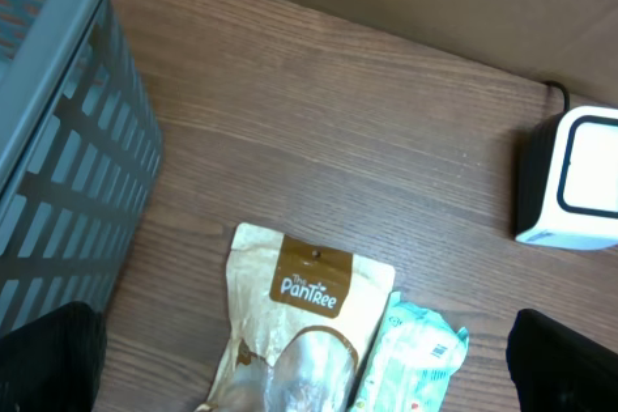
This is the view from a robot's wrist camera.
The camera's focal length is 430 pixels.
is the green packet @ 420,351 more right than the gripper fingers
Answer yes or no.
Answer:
Yes.
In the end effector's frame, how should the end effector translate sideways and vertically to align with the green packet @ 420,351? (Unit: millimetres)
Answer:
Right by 103 millimeters and down by 230 millimeters.
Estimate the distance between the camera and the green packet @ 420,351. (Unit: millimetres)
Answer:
374 millimeters.
